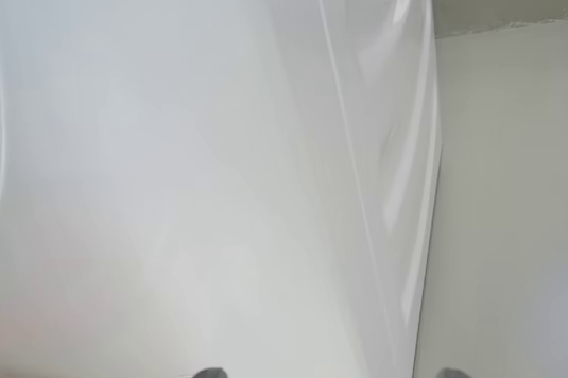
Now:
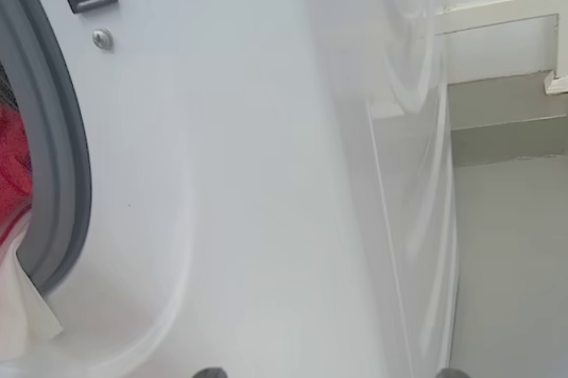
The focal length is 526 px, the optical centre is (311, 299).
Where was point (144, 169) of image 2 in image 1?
out of view
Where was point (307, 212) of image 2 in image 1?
out of view
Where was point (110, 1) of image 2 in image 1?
out of view
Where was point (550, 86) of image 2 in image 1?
out of view
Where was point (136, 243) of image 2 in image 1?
out of view
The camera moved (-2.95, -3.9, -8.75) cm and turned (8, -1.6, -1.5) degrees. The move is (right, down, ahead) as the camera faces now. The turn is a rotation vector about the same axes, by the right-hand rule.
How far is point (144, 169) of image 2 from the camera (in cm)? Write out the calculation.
Match in image 1: out of view, so can't triangulate
Estimated depth ≈ 24.4 cm
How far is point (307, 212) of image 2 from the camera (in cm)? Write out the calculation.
Match in image 1: out of view, so can't triangulate
Estimated depth ≈ 21.6 cm
